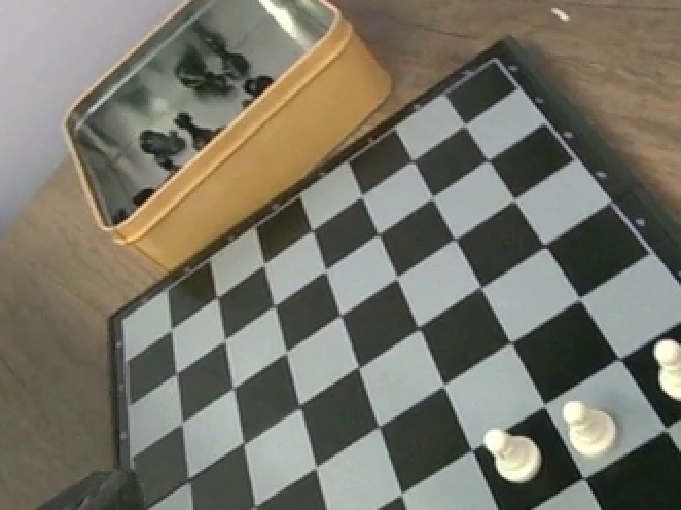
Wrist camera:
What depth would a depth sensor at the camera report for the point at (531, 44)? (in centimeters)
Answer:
approximately 42.7 cm
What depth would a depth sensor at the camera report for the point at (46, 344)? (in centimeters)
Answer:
approximately 53.2 cm
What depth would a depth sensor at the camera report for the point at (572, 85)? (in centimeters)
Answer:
approximately 39.1 cm
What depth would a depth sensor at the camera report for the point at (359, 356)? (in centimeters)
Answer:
approximately 35.0 cm
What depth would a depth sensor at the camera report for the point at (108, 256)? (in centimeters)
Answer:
approximately 55.1 cm
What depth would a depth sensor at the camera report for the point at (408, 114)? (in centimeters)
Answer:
approximately 42.7 cm
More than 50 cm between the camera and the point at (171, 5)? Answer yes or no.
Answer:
yes
